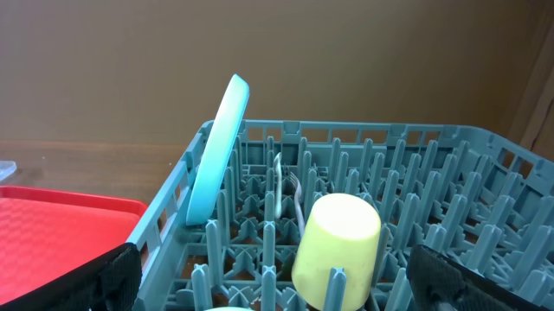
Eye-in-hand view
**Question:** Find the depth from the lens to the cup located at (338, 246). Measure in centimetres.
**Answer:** Approximately 21.7 centimetres.

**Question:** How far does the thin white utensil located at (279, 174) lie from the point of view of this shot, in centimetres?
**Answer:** That's 43.9 centimetres.

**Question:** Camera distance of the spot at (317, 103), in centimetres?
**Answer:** 59.6 centimetres or so.

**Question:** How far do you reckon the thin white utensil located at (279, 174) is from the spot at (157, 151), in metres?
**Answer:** Close to 0.311 metres.

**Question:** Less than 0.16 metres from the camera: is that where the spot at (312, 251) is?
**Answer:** No.

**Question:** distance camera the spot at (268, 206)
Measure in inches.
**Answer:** Approximately 14.6 inches.

